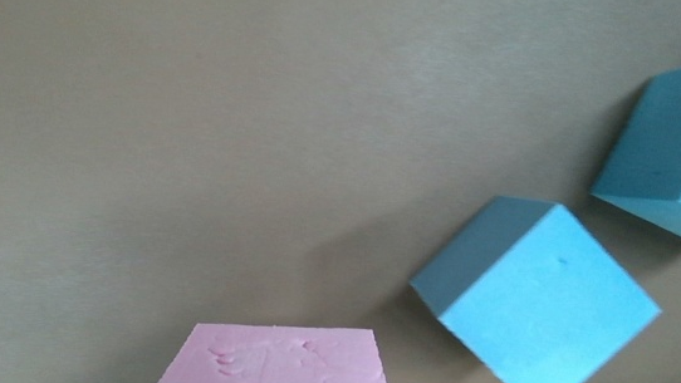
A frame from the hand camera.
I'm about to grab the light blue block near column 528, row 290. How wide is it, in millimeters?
79 mm.
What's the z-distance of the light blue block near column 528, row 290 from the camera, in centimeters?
18.4 cm.
